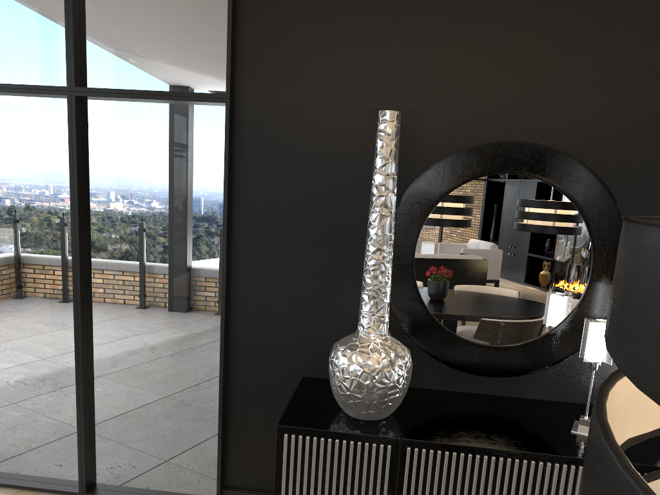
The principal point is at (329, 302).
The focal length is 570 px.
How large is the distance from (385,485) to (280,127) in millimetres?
1600

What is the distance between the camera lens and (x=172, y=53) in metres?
2.55

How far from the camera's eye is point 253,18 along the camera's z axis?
249 cm

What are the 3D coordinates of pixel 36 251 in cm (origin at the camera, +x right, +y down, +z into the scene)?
(-145, -25, 281)

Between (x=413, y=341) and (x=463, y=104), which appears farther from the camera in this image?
(x=413, y=341)

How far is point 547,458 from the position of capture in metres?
2.10

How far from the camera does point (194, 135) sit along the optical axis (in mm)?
2613

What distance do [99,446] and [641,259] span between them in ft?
10.3

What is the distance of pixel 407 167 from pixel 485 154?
0.34m

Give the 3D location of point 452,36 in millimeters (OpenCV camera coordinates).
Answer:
(518, -1126, 2411)

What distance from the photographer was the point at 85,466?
116 inches

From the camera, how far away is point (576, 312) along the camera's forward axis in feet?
8.34

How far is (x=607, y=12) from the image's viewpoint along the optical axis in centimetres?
233

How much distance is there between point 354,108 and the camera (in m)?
2.51

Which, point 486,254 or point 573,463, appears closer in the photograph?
point 573,463

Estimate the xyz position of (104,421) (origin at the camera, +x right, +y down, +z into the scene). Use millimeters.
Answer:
(-1170, 621, 2948)

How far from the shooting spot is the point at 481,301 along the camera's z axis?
8.51 feet

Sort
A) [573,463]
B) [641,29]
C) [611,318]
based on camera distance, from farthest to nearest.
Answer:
[641,29]
[573,463]
[611,318]

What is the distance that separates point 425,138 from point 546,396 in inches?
51.5

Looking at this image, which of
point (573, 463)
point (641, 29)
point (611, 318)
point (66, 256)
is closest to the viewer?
point (611, 318)

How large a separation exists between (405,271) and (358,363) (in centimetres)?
60

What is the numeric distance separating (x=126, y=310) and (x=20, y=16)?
1.42 metres
